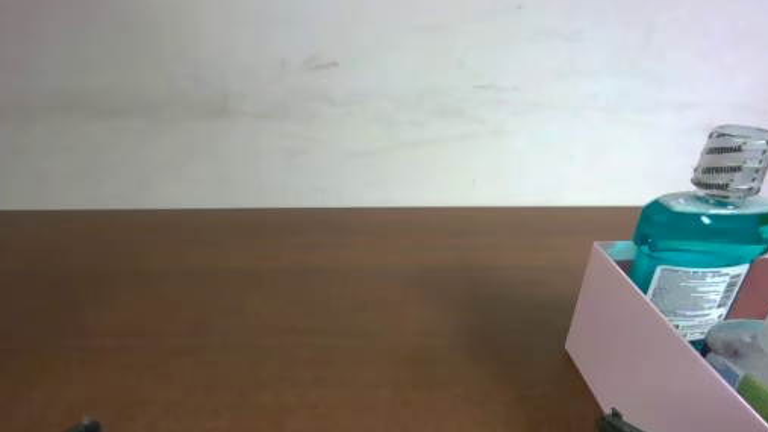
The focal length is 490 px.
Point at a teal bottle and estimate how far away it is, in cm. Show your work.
Pixel: (709, 229)
Edge pixels: (667, 195), (759, 256)
Size in pixels = sqrt((759 - 667)^2 + (256 - 195)^2) = 110 px
Actual size ≈ 6.9 cm
Distance = focal length * actual size / size in pixels = 490 * 6.9 / 110 = 30.7 cm
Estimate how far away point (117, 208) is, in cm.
64.1
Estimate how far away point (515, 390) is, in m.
0.344
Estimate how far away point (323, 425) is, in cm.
32.0
